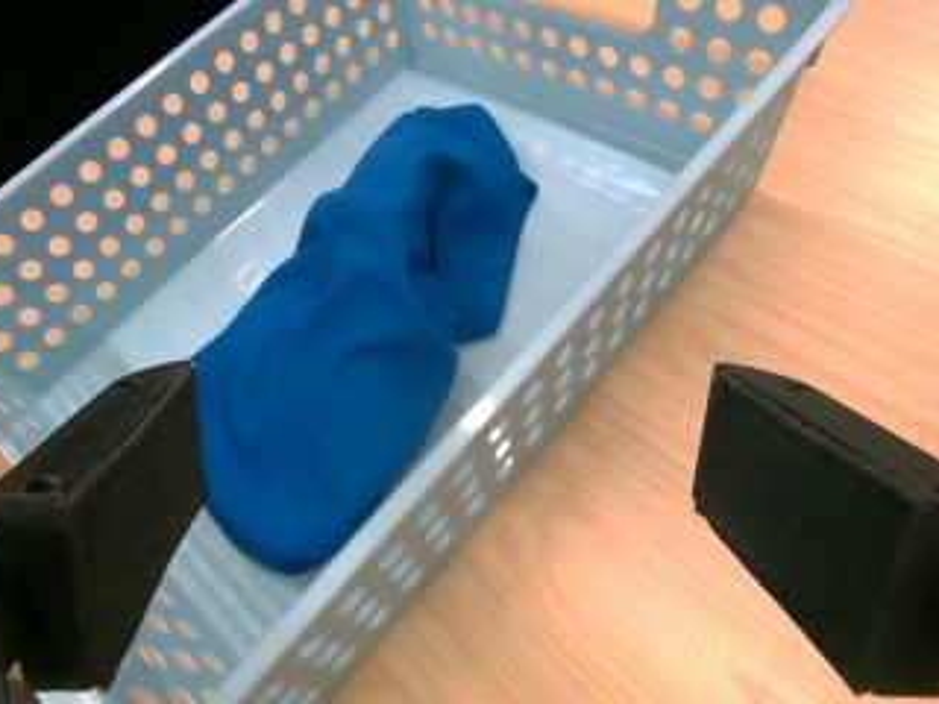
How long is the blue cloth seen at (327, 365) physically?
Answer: 7.9 in.
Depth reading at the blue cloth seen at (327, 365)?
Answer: 8.4 in.
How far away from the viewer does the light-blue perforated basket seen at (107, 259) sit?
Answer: 11.1 in.
